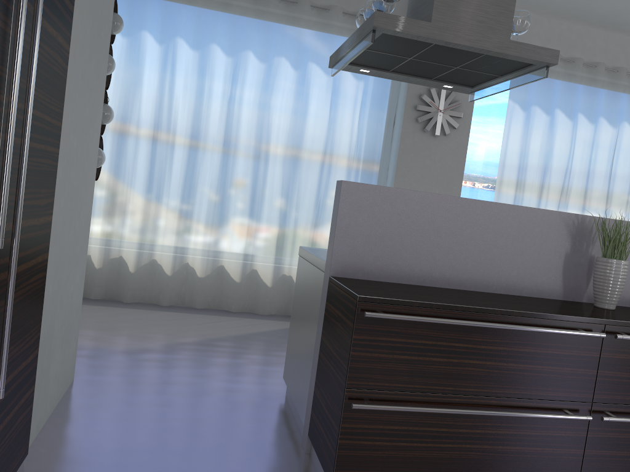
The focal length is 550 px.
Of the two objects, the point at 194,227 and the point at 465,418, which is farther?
the point at 194,227

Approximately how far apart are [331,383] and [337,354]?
0.46 feet

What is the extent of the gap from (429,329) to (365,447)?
521 mm

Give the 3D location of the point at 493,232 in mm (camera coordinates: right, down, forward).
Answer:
(875, -17, 2679)

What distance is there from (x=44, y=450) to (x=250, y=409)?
3.53 ft

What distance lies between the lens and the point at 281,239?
5428 mm

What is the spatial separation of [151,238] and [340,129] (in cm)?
215

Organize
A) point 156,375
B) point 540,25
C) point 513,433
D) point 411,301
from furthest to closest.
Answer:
point 540,25 → point 156,375 → point 513,433 → point 411,301

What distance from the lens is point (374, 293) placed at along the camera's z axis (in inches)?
85.7

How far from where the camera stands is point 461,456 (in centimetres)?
222

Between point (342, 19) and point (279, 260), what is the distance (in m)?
2.46

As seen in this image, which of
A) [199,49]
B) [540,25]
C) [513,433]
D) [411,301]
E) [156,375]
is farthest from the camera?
[540,25]

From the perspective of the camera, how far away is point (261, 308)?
543 centimetres

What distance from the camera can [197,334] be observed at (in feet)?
14.6

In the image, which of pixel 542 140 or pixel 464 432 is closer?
pixel 464 432

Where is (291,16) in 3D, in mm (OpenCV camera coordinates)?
(-224, -2135, 5296)

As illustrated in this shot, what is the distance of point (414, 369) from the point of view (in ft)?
7.02

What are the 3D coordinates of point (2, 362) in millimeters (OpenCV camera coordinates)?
(-858, 348, 1497)

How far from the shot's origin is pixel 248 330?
4.75 meters

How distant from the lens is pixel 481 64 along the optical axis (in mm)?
2946

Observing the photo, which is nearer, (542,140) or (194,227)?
(194,227)

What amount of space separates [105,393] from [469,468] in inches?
75.8

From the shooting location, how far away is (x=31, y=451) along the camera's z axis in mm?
2274
